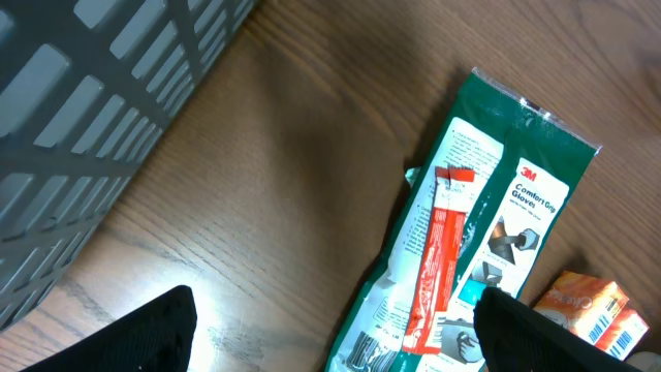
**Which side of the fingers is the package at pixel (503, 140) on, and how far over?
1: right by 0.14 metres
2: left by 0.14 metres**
1

